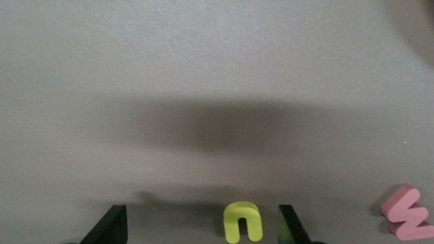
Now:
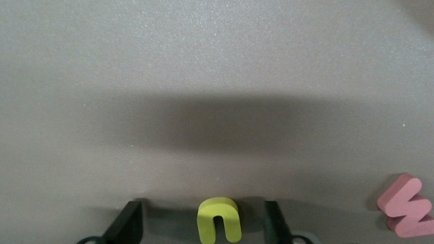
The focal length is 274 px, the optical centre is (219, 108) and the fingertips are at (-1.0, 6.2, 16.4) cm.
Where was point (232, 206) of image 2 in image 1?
[255, 210]
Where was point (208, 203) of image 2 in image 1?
[234, 206]
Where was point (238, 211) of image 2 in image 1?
[260, 214]
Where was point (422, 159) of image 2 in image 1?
[420, 172]
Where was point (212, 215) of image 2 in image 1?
[237, 217]
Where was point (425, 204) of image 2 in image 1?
[423, 211]
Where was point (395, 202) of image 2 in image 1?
[397, 209]
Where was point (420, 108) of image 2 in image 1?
[420, 128]
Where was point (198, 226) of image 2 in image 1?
[224, 226]
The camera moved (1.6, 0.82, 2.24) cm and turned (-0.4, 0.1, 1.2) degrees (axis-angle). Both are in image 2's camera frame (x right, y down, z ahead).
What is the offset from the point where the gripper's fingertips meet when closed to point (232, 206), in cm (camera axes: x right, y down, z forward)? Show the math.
In image 1: (255, 210)
Lens distortion: small
Corrected for the turn = (255, 210) rotated by (0.4, -0.1, -1.2) degrees = (257, 207)
Shift in x = 257 - 232 = 25 px
Pixels from centre = 257 - 219 = 38 px
Depth = (focal length * move right - pixels from centre * move ahead) / shift = (274 * 1.6 - 38 * 2.24) / 25 = (438.4 - 85.12) / 25 = 353.28 / 25 = 14.1 cm
Right of the camera = (x - centre x) * depth / focal length = (232 - 219) * 14.1 / 274 = 0.7 cm
Down from the camera = (y - centre y) * depth / focal length = (206 - 108) * 14.1 / 274 = 5.0 cm
From the fingertips = (right, down, depth) - fingertips = (0.7, 5.0, 14.1) - (-1.0, 6.2, 16.4) = (1.7, -1.2, -2.3) cm
Between the fingers? maybe
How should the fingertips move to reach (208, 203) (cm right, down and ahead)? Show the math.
In image 1: (234, 206)
Lens distortion: small
Corrected for the turn = (234, 206) rotated by (0.4, -0.1, -1.2) degrees = (236, 204)
Shift in x = 236 - 208 = 28 px
Pixels from centre = 236 - 219 = 17 px
Depth = (focal length * move right - pixels from centre * move ahead) / shift = (274 * 1.6 - 17 * 2.24) / 28 = (438.4 - 38.08) / 28 = 400.32 / 28 = 14.3 cm
Right of the camera = (x - centre x) * depth / focal length = (208 - 219) * 14.3 / 274 = -0.6 cm
Down from the camera = (y - centre y) * depth / focal length = (203 - 108) * 14.3 / 274 = 5.0 cm
From the fingertips = (right, down, depth) - fingertips = (-0.6, 5.0, 14.3) - (-1.0, 6.2, 16.4) = (0.4, -1.2, -2.1) cm
Between the fingers? maybe
